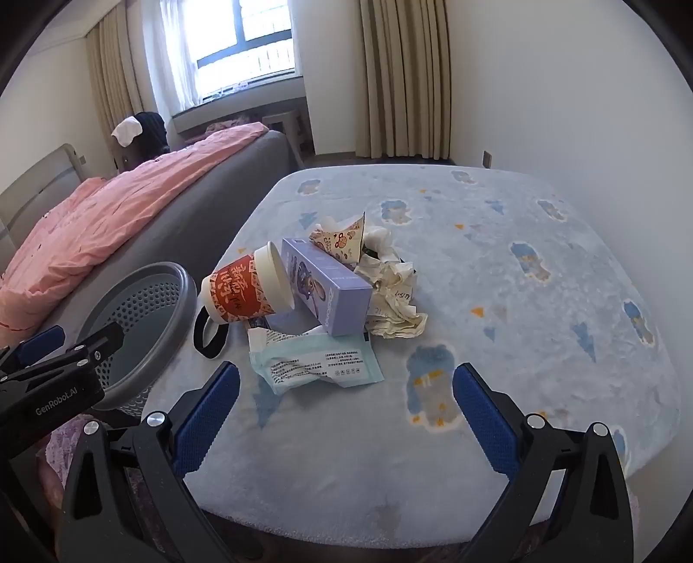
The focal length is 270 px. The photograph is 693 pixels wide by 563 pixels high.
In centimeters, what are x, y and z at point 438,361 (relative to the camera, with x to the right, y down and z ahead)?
(8.4, 6.6, 23.0)

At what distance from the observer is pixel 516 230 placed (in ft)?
1.20

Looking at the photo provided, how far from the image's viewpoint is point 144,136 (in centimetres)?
128.7

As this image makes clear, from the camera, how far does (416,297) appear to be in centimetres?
28.8

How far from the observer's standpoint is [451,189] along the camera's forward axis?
0.48 metres

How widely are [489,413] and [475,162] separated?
157.7cm

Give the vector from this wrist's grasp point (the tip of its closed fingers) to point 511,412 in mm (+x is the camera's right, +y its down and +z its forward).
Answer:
(51, 2, -63)

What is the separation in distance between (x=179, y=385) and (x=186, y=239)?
1.473ft

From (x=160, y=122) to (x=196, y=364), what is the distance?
2.25 metres

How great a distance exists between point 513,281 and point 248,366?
0.32 m

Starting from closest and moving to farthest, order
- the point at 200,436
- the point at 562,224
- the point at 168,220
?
the point at 200,436 → the point at 562,224 → the point at 168,220

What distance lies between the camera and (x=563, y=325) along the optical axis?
231 mm

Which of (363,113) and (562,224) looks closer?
(562,224)

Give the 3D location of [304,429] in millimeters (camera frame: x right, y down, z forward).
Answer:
(-36, 115, 197)

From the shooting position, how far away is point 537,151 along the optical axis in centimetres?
66.5

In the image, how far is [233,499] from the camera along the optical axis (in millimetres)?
150

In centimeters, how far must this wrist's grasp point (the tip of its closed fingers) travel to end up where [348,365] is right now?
8.7

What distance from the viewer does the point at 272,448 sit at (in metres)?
0.18

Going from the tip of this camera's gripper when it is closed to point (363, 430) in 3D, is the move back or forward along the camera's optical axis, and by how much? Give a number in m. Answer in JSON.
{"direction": "forward", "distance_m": 0.063}

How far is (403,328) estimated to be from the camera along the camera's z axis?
0.22 m

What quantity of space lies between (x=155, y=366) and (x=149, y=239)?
0.38 m

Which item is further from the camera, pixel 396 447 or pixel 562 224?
pixel 562 224

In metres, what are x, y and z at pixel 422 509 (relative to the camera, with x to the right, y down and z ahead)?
(0.055, 0.161, 0.139)

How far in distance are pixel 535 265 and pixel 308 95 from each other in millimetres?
2020

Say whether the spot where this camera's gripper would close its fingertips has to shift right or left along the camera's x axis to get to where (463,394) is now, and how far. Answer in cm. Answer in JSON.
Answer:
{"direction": "right", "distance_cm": 4.6}

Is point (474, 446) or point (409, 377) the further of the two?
point (409, 377)

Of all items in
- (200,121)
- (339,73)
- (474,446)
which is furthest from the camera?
(200,121)
